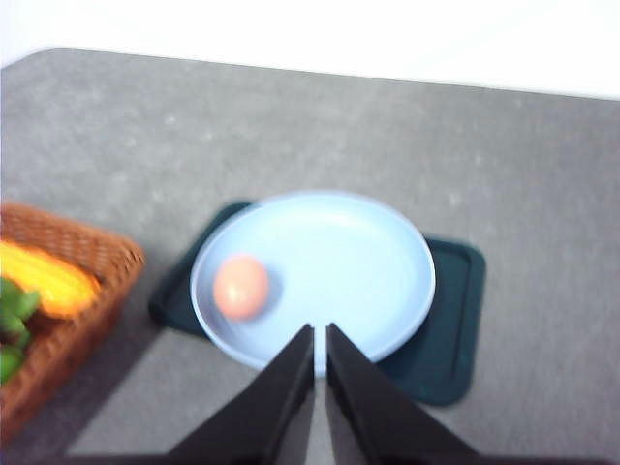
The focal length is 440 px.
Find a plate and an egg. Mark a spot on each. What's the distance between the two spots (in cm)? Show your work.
Plate: pixel (347, 262), depth ≈ 39.4 cm
Egg: pixel (242, 280), depth ≈ 33.8 cm
Offset in the image plane ≈ 8.5 cm
Depth offset = 39.4 - 33.8 = 5.6 cm
Straight-line distance = √(offset in the image plane² + depth offset²) = √(8.5² + 5.6²) = 10.2 cm
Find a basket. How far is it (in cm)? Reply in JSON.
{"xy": [63, 343], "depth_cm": 28.9}
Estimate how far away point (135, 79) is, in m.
0.73
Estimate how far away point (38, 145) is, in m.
0.59
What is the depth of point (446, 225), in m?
0.44
